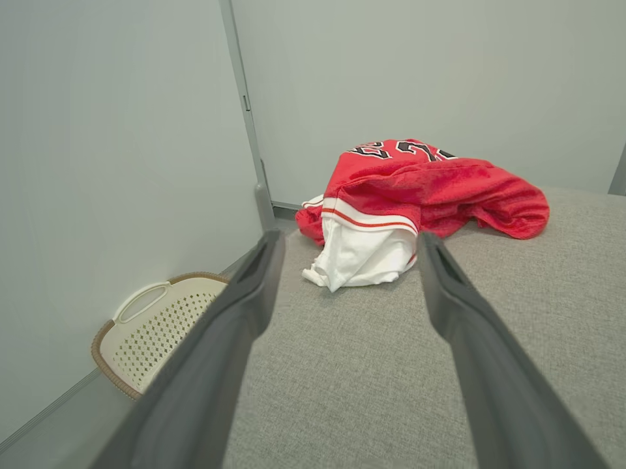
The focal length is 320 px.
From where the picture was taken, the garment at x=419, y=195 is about 301 millimetres away.
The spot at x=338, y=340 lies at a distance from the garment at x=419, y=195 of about 154 millimetres.
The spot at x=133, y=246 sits 609 millimetres from the camera.
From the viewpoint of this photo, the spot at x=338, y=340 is 258 millimetres away.
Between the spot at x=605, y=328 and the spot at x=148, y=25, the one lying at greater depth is the spot at x=148, y=25.
